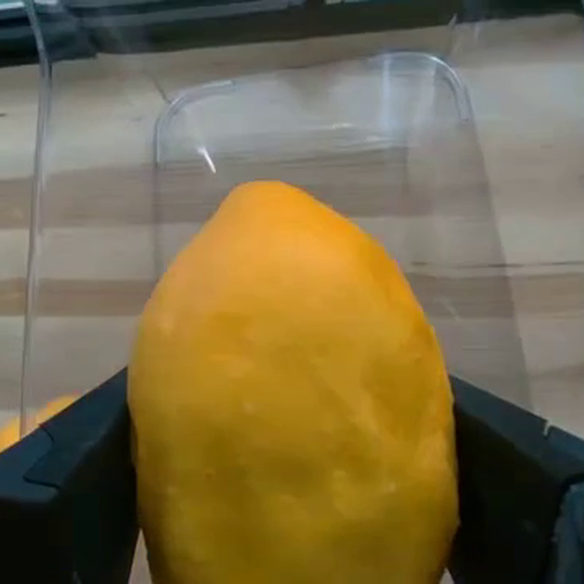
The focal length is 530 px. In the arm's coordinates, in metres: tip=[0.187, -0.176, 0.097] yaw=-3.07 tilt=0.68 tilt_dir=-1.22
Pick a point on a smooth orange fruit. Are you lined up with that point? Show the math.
Smooth orange fruit: at (289, 390)
Spot straight below the gripper: (288, 384)
Offset right in the picture: about 0.005 m
Offset up in the picture: about -0.005 m
Picture right, in the arm's axes = (cos(yaw), sin(yaw)) = (cos(-3.07), sin(-3.07)) = (-0.997, -0.072)
Picture up, in the arm's axes = (-sin(yaw), cos(yaw)) = (0.072, -0.997)
Move = offset right * picture right + offset up * picture up = 0.005 * (-0.997, -0.072) + (-0.005) * (0.072, -0.997) = (-0.005, 0.005) m
Goal = tip + move = (0.187, -0.176) + (-0.005, 0.005) = (0.182, -0.171) m
Length of the move = sqrt((-0.005)^2 + 0.005^2) = 0.007 m
Lined up (within 0.02 m)? 0.007 < 0.02, so yes
